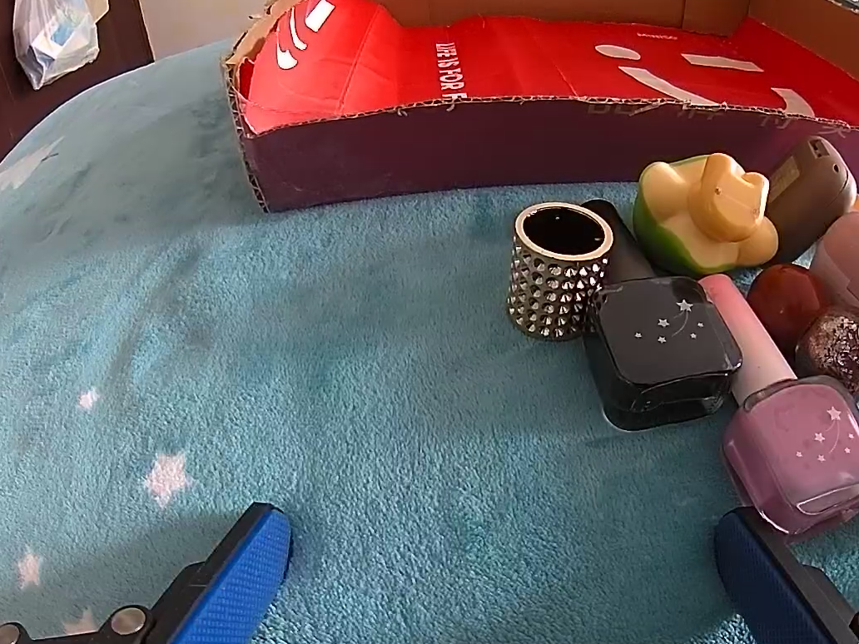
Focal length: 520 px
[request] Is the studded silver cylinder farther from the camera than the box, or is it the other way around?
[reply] The box.
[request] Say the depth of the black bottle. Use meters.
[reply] 0.116 m.
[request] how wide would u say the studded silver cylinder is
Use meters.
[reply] 0.024 m.
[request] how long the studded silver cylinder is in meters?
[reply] 0.037 m.
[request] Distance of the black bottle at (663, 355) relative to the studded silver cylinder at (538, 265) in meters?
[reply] 0.038 m.
